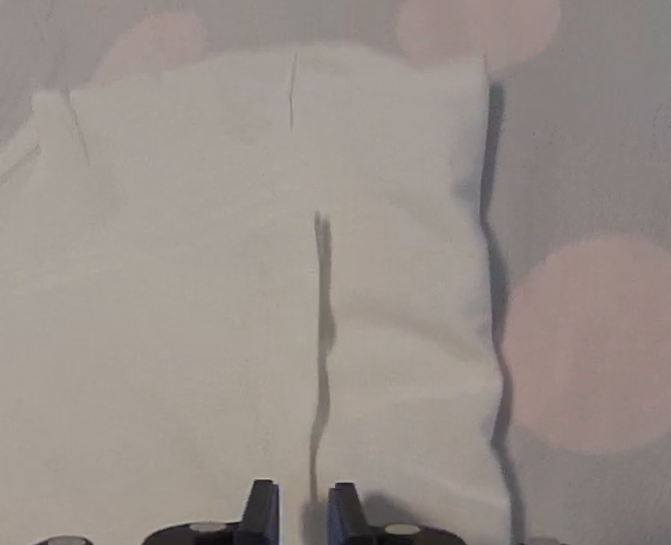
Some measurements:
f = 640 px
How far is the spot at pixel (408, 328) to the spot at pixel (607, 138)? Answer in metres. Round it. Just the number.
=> 0.10
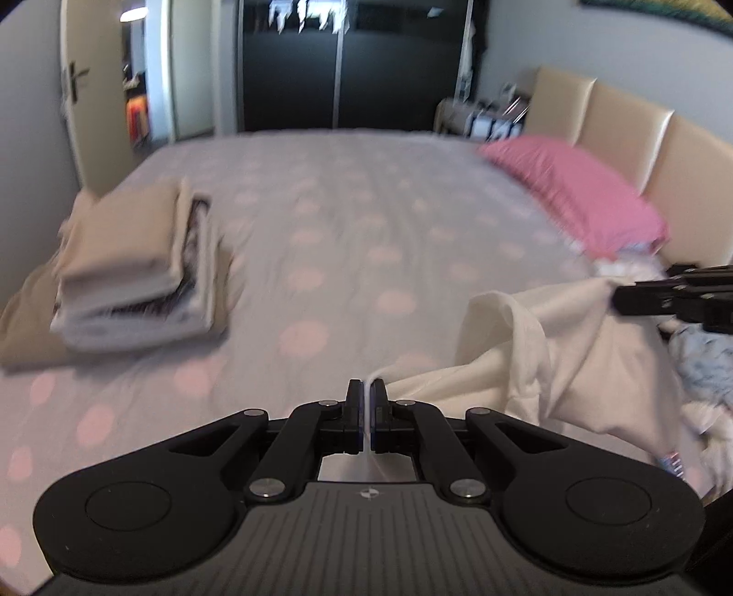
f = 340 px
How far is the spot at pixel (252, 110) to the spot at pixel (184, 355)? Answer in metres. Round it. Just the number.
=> 2.11
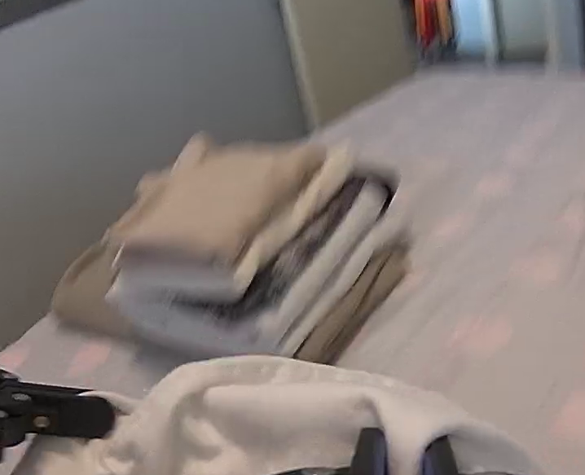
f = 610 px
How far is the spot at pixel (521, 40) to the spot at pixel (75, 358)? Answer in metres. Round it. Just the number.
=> 3.16
